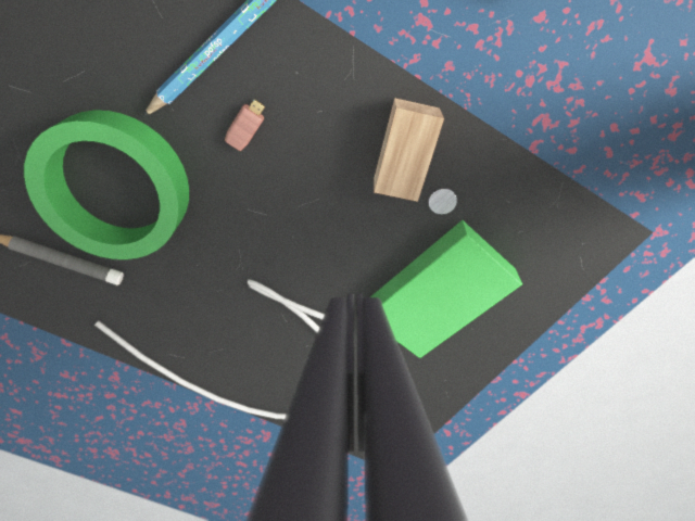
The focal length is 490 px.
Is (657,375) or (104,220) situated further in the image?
(657,375)

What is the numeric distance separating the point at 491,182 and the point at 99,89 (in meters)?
0.265

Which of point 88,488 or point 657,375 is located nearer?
point 657,375

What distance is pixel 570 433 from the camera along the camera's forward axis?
1818mm

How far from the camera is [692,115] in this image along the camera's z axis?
31.4 centimetres

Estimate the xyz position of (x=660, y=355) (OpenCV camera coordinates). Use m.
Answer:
(1.013, 0.307, 1.600)

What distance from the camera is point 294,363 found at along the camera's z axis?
17.33 inches

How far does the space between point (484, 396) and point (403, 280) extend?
0.164 meters

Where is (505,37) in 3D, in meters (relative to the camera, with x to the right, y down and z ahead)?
(0.094, -0.132, 0.293)

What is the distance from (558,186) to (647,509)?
2310 mm

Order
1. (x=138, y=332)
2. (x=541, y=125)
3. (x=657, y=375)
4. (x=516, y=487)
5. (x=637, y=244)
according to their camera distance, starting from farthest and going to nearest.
(x=516, y=487) > (x=657, y=375) > (x=138, y=332) > (x=637, y=244) > (x=541, y=125)

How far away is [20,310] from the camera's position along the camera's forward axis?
0.418 m

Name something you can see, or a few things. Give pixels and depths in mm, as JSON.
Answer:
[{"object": "block", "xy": [407, 149], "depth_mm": 308}, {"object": "plug", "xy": [244, 125], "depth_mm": 317}, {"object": "pen", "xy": [61, 258], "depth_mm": 377}, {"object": "coin", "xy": [442, 201], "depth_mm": 348}, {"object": "pencil", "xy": [209, 52], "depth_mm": 293}, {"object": "box", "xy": [445, 289], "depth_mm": 365}]

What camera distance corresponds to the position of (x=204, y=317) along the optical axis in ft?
1.363

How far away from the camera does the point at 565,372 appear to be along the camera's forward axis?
1.655 meters

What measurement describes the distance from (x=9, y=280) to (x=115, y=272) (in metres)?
0.095

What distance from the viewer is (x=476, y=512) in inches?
83.04

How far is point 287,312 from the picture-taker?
409 millimetres
